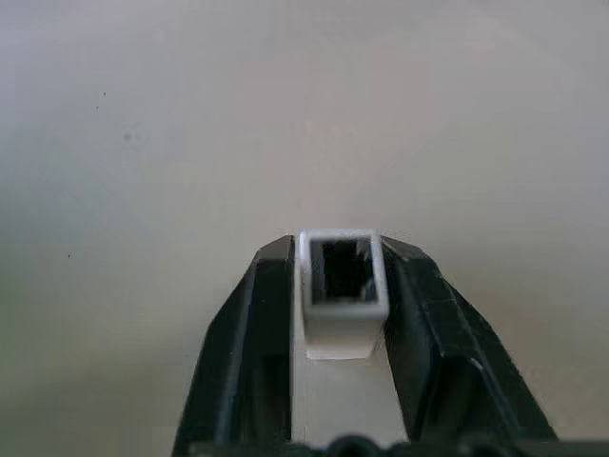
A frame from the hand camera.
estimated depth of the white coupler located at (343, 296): 4 inches.
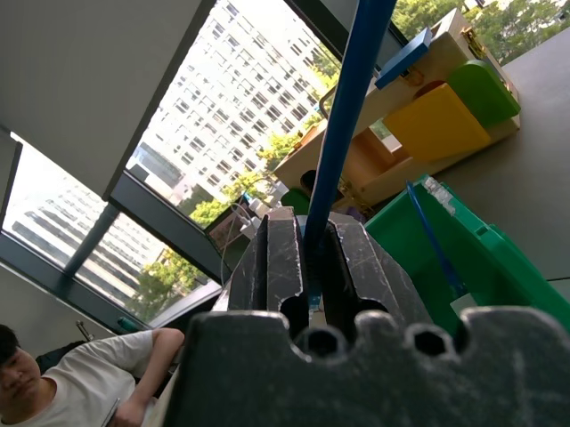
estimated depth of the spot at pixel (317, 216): 3 inches.
